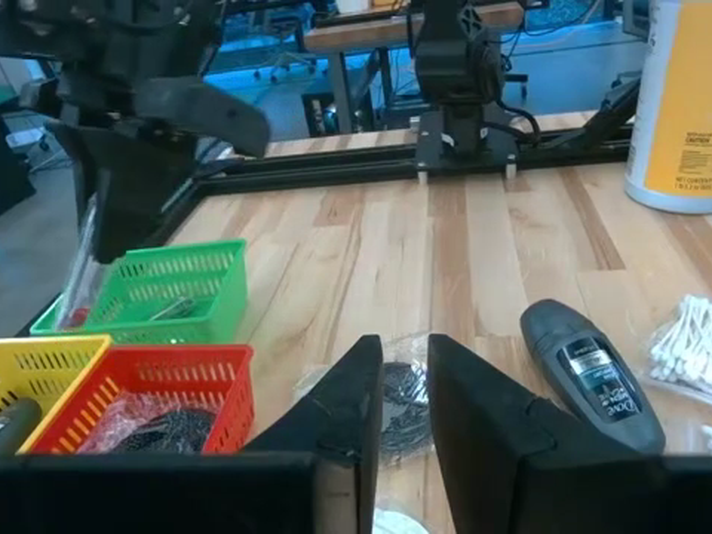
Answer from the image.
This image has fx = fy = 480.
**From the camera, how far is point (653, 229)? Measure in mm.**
approximately 445mm

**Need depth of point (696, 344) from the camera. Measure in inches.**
approximately 11.7in

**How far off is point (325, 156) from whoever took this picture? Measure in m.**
approximately 0.684m

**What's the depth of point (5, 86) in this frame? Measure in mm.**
approximately 3894mm

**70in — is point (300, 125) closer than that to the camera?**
nope

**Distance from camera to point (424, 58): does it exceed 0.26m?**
yep

